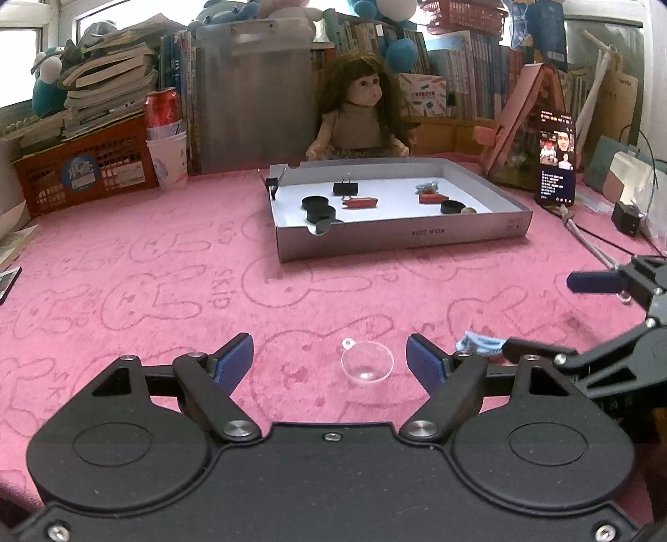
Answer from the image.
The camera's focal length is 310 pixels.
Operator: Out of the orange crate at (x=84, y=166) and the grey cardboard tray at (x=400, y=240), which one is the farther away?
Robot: the orange crate
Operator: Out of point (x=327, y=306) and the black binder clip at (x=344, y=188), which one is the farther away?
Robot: the black binder clip at (x=344, y=188)
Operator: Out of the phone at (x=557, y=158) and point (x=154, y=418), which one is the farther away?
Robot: the phone at (x=557, y=158)
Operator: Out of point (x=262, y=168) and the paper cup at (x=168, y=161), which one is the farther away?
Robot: point (x=262, y=168)
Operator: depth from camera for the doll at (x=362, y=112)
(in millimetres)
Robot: roughly 504 mm
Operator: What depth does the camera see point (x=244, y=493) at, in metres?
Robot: roughly 0.04 m
